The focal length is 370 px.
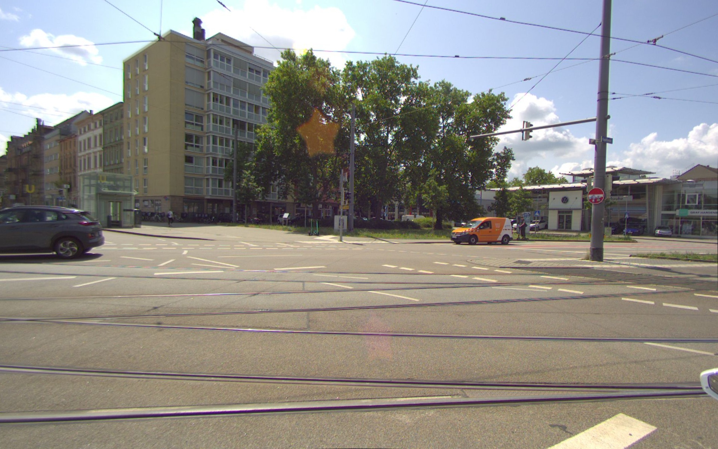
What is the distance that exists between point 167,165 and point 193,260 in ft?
132

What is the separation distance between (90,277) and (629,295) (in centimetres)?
1161

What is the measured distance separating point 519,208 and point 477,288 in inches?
1174

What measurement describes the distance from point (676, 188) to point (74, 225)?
6527 centimetres

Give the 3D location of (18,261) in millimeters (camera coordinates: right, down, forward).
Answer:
(-10175, 980, 10920)

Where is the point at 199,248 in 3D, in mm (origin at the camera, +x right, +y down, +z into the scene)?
(-6888, 867, 15614)

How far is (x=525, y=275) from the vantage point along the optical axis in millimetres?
9755

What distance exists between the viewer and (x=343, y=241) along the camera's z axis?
23481 mm

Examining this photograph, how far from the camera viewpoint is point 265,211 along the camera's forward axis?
58.6 meters

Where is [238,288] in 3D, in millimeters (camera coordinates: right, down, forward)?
(-2507, 1197, 7465)

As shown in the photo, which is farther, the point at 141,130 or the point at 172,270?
the point at 141,130

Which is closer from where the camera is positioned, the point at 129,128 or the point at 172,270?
the point at 172,270

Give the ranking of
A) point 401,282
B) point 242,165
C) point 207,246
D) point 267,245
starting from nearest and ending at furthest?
1. point 401,282
2. point 207,246
3. point 267,245
4. point 242,165

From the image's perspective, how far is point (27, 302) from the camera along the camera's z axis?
6.01m

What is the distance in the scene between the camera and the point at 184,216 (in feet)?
155

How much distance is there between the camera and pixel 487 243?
22322 mm

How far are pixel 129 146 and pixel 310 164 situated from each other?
1131 inches

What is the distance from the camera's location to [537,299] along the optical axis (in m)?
6.99

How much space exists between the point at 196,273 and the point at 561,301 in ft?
26.9

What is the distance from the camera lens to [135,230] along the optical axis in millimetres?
28701

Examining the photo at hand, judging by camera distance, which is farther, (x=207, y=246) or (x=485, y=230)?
(x=485, y=230)

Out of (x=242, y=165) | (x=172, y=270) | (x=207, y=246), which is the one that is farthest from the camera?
(x=242, y=165)

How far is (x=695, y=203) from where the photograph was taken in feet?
164
